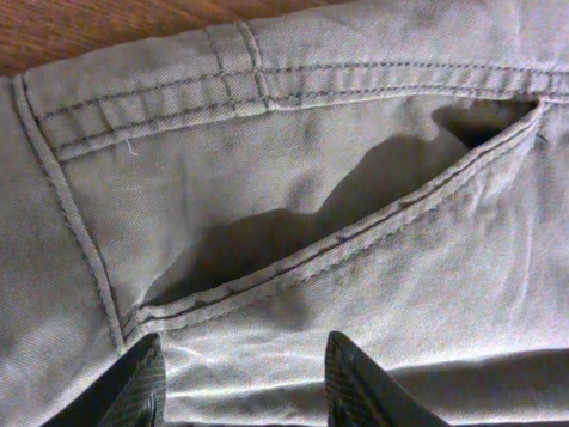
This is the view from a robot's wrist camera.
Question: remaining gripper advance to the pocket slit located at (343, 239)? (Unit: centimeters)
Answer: approximately 2.1 centimeters

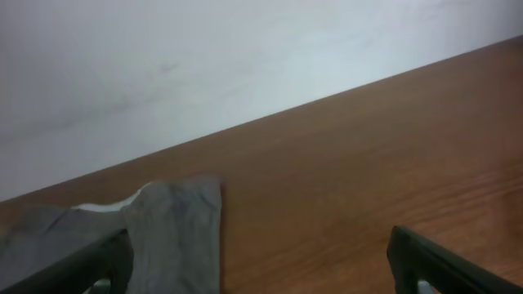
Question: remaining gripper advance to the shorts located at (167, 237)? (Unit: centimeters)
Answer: approximately 14.5 centimeters

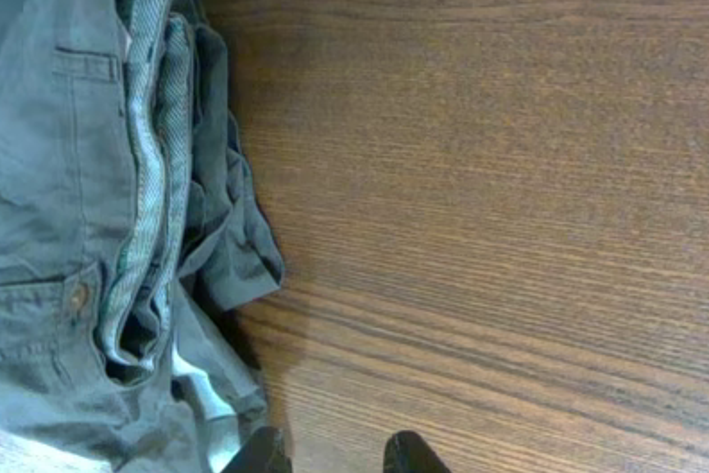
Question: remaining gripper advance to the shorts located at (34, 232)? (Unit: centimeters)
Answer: approximately 18.0 centimeters

